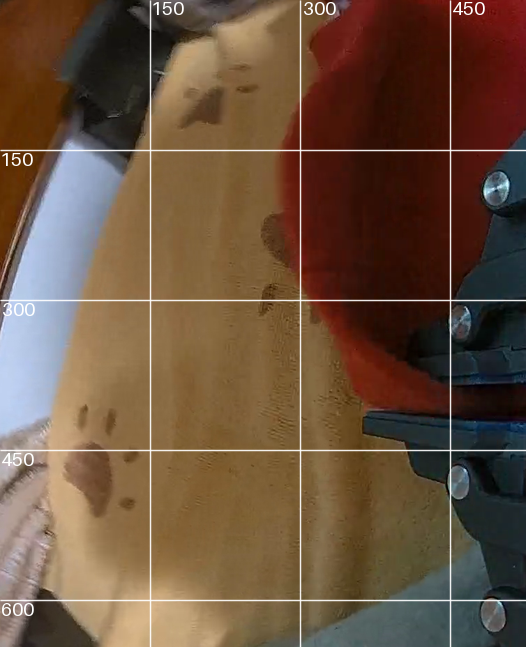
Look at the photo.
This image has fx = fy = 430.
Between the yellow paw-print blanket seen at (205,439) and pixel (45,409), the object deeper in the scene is pixel (45,409).
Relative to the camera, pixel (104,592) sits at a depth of 18.8cm.
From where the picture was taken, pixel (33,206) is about 23.7cm away.
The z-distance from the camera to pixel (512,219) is 6.8cm.
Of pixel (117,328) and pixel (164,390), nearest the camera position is pixel (164,390).
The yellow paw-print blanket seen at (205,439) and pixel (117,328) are 9.5cm apart.
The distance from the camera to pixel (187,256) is 22.1cm.
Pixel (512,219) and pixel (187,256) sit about 17.5cm from each other.
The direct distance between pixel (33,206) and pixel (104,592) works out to 23.3cm.
